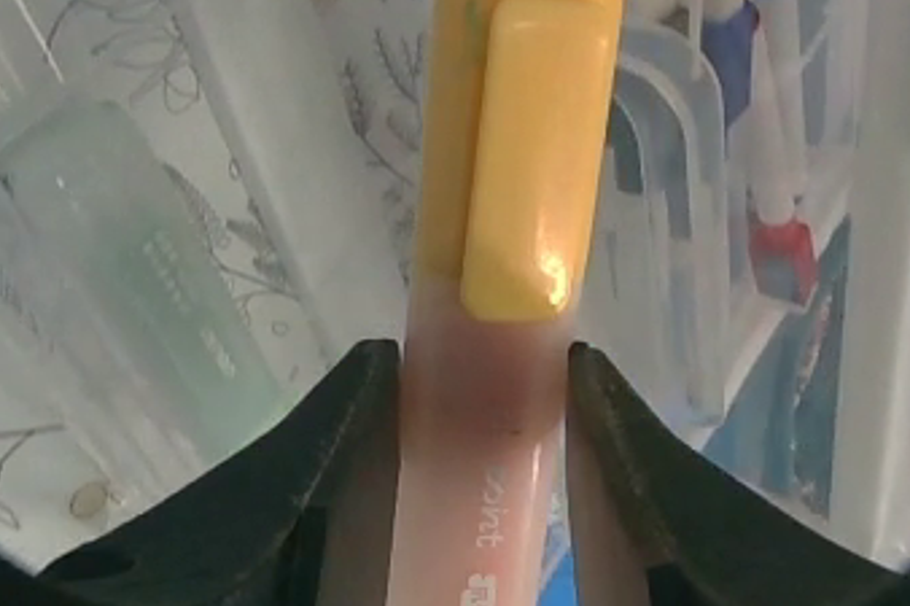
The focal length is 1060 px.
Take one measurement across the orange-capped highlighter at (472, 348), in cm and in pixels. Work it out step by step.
Real span ≈ 2.1 cm
Edges: (407, 339), (564, 361)
Span in pixels = √((564 - 407)² + (361 - 339)²) = 159 px
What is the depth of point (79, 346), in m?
0.20
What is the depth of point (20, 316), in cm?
19.0
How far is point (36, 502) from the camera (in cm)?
20.5
